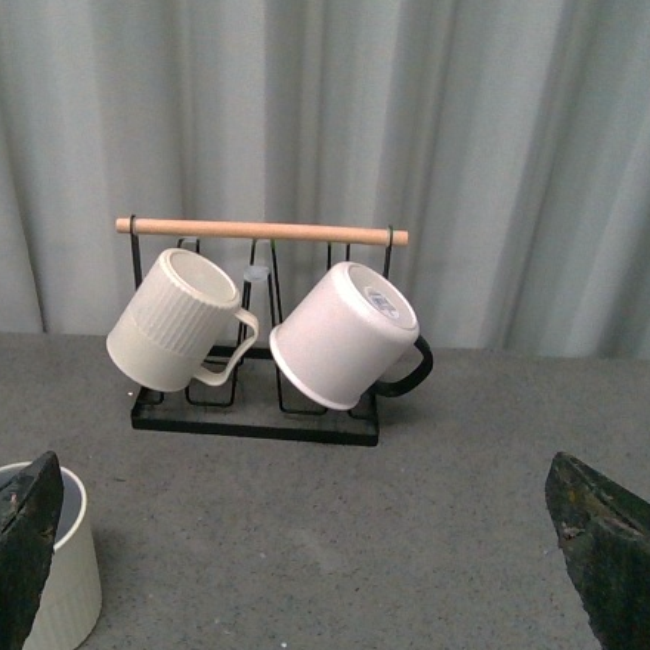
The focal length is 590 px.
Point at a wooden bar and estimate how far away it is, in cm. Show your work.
Pixel: (176, 228)
Edge pixels: (115, 224), (406, 238)
Span in the image = sqrt((406 - 115)^2 + (238 - 224)^2) = 291 px
Actual span: about 24.8 cm
Distance = focal length * actual span / span in the image = 590 * 24.8 / 291 = 50.3 cm
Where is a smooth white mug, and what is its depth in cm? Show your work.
Pixel: (186, 302)
Edge pixels: (147, 387), (224, 273)
Span in the image = sqrt((224 - 147)^2 + (387 - 273)^2) = 138 px
Actual span: about 11.4 cm
Distance = focal length * actual span / span in the image = 590 * 11.4 / 138 = 48.7 cm
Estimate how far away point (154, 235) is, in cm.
53.1
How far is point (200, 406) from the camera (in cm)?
56.3
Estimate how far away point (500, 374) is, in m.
0.630
